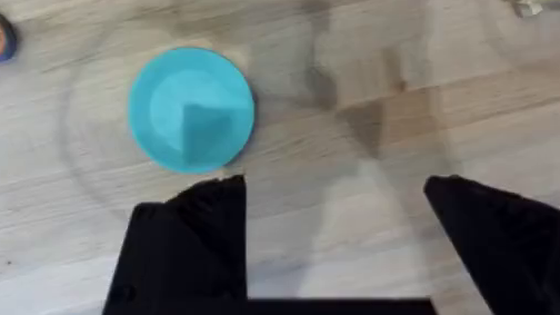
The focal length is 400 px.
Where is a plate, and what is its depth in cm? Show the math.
Location: (191, 108)
Edges: (128, 110), (253, 110)
Apparent size = 253 - 128 = 125 px
True size ≈ 11.4 cm
Distance = focal length * true size / apparent size = 400 * 11.4 / 125 = 36.5 cm
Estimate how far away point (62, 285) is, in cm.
40.5
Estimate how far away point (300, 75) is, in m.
0.380
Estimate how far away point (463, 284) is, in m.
0.440
